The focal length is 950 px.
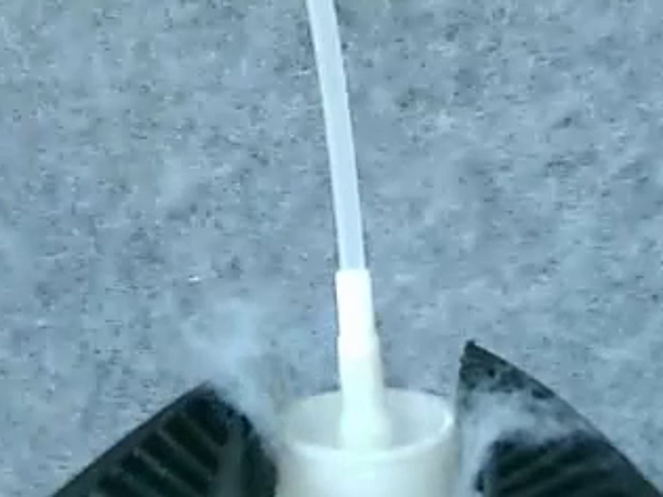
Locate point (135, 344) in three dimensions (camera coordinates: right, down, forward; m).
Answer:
(-0.040, 0.020, 0.194)

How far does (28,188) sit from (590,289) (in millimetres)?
109

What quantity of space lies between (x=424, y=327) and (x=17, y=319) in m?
0.090

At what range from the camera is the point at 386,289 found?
0.557 feet

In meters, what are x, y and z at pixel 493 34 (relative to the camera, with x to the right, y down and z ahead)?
(0.025, -0.033, 0.147)

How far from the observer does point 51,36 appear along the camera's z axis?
0.173m

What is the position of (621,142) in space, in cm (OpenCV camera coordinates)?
(4.5, -1.6, 14.6)

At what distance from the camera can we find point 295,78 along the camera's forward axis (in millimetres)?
160

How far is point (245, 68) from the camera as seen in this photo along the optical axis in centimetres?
16.3

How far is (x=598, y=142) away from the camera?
0.148 meters

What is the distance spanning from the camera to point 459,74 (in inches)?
5.93

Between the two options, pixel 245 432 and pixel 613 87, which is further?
pixel 613 87

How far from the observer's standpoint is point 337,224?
162 mm

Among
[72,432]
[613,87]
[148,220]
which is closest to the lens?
[613,87]

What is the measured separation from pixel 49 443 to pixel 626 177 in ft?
0.455

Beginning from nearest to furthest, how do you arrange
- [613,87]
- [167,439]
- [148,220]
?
[167,439], [613,87], [148,220]

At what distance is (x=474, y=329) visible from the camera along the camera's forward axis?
167mm

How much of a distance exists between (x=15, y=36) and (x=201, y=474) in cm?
10.5

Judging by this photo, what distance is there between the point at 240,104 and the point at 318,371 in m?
0.053

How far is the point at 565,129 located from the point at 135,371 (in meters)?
0.101

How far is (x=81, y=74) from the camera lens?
6.86 inches

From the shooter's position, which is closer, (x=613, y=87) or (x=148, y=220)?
(x=613, y=87)

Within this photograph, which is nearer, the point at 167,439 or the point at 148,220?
the point at 167,439
